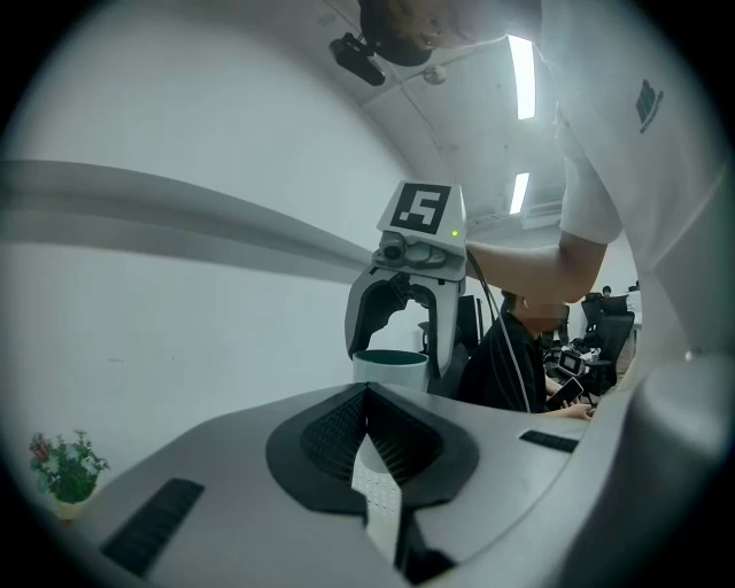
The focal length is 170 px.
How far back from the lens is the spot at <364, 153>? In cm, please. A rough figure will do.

108 cm

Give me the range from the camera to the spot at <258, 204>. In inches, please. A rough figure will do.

18 in

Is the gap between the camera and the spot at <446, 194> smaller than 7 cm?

no

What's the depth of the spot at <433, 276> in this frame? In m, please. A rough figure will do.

0.17 m

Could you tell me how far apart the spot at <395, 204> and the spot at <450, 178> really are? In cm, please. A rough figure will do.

310 cm

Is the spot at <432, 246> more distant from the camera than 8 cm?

yes

